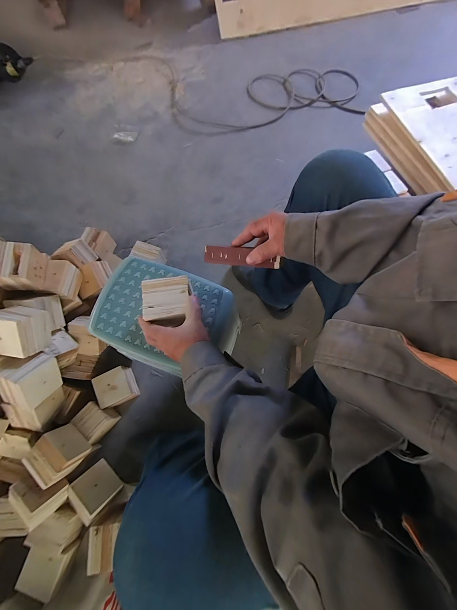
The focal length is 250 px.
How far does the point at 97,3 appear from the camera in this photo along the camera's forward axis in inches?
56.57

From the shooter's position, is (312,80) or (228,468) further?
(312,80)

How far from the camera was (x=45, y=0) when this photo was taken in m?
1.381

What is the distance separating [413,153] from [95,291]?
1.226m

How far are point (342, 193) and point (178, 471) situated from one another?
0.529 meters

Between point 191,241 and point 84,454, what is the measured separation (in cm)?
76.4

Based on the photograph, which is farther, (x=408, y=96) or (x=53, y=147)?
(x=53, y=147)

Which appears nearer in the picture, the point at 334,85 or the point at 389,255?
the point at 389,255

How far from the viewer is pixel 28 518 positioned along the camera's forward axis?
61.2 cm

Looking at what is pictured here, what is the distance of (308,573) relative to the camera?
18.2 centimetres

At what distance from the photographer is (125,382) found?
2.492ft

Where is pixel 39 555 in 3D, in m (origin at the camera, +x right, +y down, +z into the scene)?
(-0.504, 0.668, 0.660)

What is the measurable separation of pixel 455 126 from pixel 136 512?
1.471 meters

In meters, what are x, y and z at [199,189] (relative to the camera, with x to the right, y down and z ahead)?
(-0.125, -0.496, 1.065)

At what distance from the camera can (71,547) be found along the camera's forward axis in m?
0.682

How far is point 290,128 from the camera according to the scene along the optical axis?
1.188 m

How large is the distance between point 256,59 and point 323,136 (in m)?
0.603

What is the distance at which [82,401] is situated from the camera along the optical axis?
755 millimetres

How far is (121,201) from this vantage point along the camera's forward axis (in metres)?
1.038

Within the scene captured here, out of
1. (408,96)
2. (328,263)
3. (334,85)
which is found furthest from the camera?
(334,85)

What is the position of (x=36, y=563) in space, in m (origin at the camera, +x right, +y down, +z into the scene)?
(-0.509, 0.683, 0.654)

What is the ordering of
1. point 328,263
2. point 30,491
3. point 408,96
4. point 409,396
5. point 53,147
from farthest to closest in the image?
point 53,147
point 408,96
point 30,491
point 328,263
point 409,396

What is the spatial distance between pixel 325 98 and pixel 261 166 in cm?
57.0
